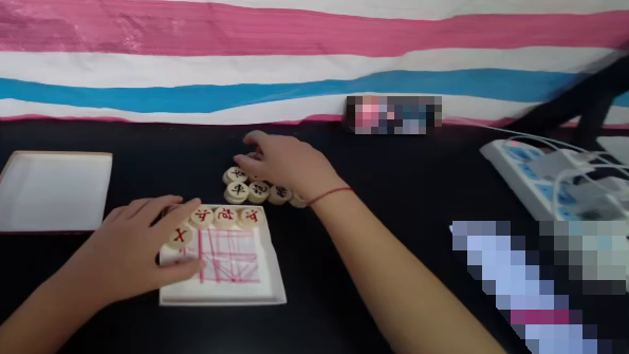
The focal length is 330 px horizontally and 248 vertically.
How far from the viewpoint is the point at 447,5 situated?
34.7cm

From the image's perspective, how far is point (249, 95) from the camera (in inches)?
16.77

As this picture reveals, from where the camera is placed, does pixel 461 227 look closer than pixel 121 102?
No

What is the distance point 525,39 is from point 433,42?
141 mm

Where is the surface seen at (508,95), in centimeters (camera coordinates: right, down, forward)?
(29.6, -18.0, 65.2)

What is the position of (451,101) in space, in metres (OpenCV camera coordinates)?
(0.215, -0.166, 0.635)

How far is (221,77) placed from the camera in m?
0.36

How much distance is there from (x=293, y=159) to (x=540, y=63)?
16.95 inches

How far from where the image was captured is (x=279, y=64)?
0.37 meters

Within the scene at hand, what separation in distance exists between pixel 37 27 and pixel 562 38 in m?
0.64

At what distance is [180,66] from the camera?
1.043 feet

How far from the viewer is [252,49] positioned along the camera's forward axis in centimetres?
33.6

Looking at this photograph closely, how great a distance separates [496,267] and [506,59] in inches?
13.60

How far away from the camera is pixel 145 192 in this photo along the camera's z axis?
0.60 meters

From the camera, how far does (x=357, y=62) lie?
419 millimetres

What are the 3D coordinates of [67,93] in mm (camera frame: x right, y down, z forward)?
(-267, -109, 304)

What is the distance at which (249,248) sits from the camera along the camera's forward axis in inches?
16.30

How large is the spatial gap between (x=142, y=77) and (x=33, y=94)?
0.14 m

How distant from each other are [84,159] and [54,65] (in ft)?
0.55
